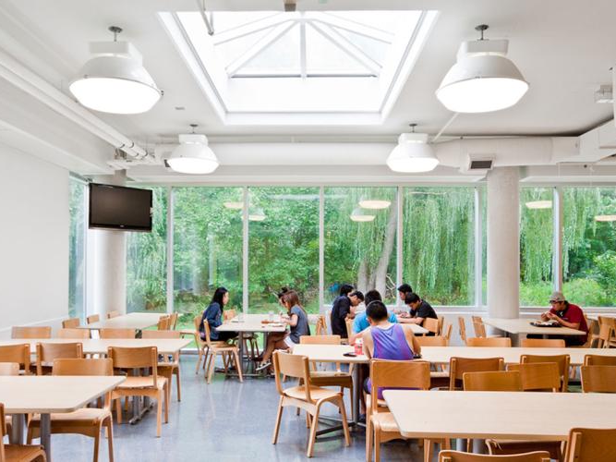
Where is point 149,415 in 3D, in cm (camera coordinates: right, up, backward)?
(-182, -212, -609)

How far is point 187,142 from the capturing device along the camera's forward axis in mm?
7671

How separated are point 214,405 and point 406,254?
5.57 meters

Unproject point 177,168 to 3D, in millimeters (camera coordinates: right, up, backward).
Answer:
(-1874, 897, -7633)

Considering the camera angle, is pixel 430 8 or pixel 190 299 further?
pixel 190 299

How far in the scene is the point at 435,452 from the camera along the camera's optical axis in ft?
16.7

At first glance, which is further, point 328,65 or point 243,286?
point 243,286

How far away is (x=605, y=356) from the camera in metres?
5.09

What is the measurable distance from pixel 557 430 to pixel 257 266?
826cm

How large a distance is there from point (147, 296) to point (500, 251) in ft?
22.7

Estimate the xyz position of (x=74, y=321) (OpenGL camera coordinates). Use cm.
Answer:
(-338, -130, -764)

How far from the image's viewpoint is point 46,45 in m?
5.20

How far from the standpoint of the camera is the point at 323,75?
769 centimetres

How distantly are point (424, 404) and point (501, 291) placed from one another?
21.2 ft

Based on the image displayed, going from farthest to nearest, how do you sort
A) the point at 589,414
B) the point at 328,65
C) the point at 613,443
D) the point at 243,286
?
the point at 243,286 → the point at 328,65 → the point at 589,414 → the point at 613,443

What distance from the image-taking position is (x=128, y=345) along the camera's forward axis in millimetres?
6016

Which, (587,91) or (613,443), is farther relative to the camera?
(587,91)

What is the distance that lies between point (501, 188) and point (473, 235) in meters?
1.78

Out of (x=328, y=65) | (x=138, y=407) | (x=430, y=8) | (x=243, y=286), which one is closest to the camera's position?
(x=430, y=8)

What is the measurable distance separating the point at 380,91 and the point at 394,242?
399 cm

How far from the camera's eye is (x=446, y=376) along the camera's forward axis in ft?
18.3

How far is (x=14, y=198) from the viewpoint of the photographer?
737cm

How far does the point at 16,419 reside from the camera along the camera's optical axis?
3.62 metres
